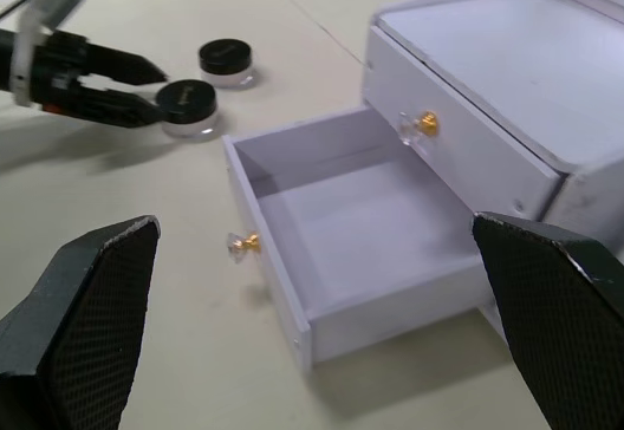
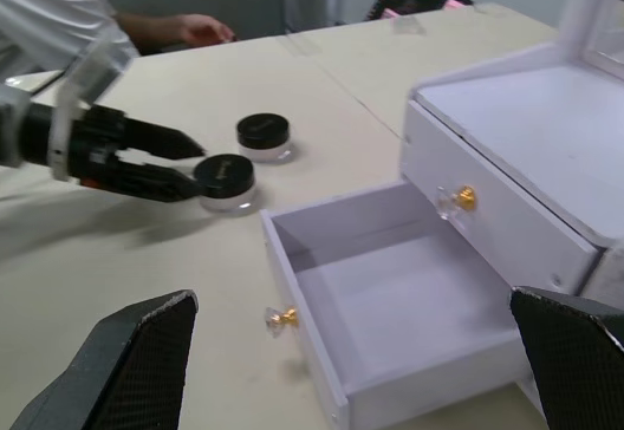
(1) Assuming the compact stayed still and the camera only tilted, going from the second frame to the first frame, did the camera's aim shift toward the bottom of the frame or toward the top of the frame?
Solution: toward the bottom of the frame
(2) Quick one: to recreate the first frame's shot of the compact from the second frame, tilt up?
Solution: no
